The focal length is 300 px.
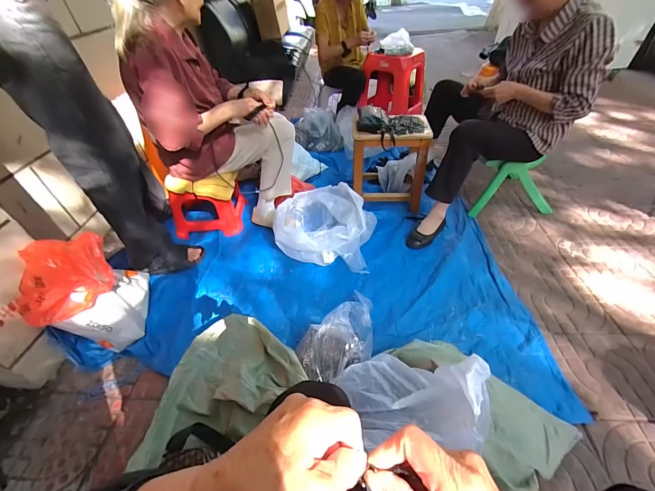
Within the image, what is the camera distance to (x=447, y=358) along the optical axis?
799 mm

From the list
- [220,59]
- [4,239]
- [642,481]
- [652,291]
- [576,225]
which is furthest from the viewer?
[220,59]

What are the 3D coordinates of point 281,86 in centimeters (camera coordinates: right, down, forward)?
(-34.7, -119.6, 227.2)

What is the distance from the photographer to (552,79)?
1.038 metres

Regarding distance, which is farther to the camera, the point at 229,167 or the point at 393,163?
the point at 393,163

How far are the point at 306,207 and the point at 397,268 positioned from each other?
0.486 meters

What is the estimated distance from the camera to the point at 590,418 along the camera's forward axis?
29.41 inches

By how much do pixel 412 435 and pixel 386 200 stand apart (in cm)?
132.5

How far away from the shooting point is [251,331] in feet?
3.125

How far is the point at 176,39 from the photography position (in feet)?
3.187

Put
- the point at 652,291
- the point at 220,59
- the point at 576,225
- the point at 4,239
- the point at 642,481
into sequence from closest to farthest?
1. the point at 642,481
2. the point at 4,239
3. the point at 652,291
4. the point at 576,225
5. the point at 220,59

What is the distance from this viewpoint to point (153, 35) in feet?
2.914

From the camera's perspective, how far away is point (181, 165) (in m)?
1.163

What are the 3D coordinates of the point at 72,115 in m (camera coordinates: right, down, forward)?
(-0.692, -0.353, 0.820)

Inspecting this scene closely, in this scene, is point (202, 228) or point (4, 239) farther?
point (202, 228)

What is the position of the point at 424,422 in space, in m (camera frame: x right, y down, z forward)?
(0.195, 0.356, 0.608)

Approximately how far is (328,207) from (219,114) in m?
0.568

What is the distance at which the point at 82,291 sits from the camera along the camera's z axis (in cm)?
83.1

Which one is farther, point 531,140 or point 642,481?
point 531,140

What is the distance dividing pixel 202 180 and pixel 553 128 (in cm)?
133.5

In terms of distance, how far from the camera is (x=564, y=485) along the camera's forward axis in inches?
26.13

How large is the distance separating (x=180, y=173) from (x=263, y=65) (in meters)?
1.540

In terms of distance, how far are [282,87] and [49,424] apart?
2255mm
